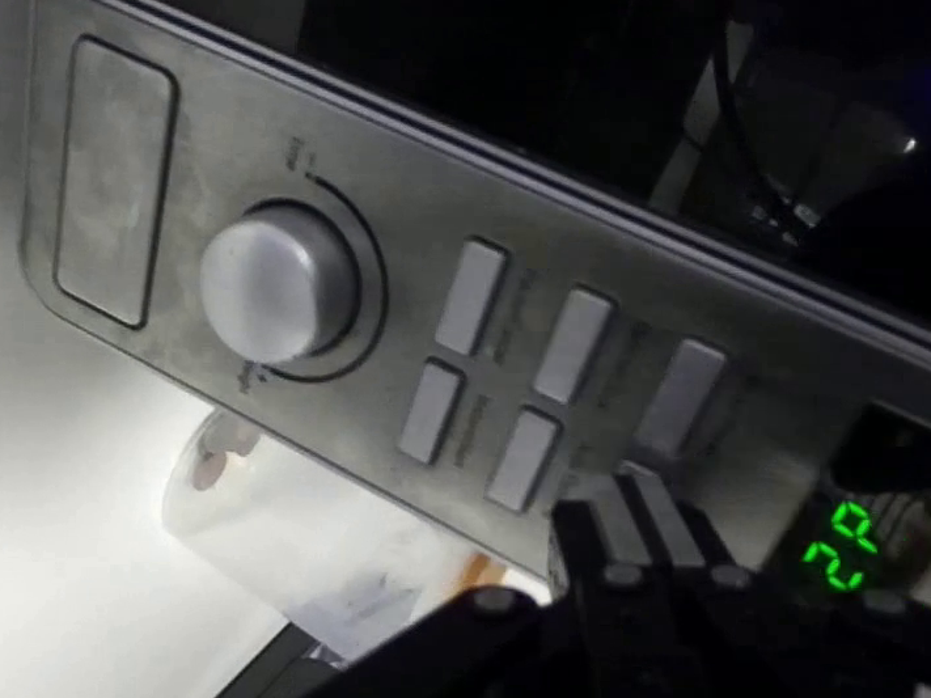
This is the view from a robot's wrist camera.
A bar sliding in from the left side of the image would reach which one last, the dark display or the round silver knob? the dark display
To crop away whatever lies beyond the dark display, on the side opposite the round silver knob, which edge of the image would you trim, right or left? right
